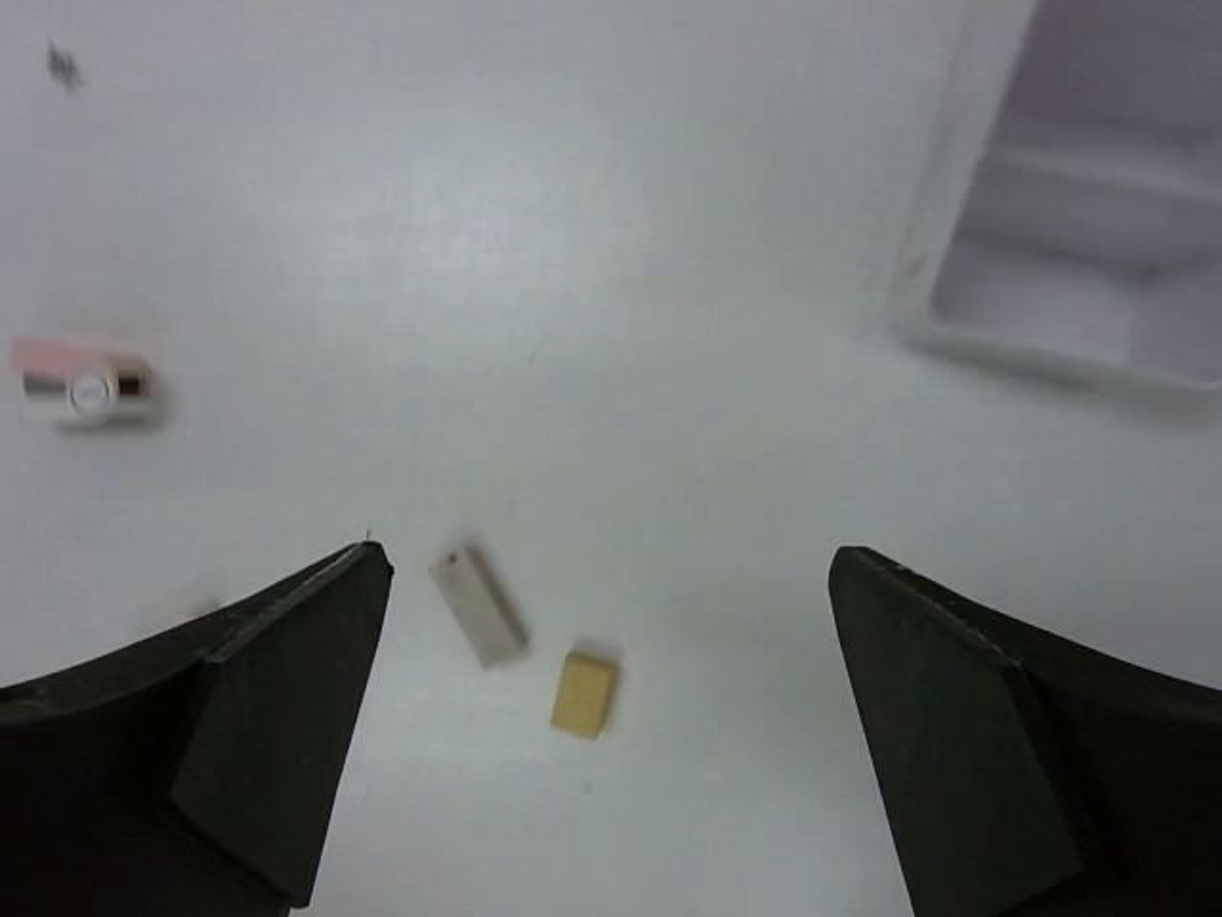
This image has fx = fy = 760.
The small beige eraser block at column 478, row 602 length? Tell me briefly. Around 55 mm long.
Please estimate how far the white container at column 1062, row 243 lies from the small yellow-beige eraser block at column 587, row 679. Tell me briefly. Around 252 mm, point to point.
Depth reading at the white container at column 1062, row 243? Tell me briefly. 272 mm from the camera.
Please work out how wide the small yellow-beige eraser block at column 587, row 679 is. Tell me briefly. That'd be about 24 mm.
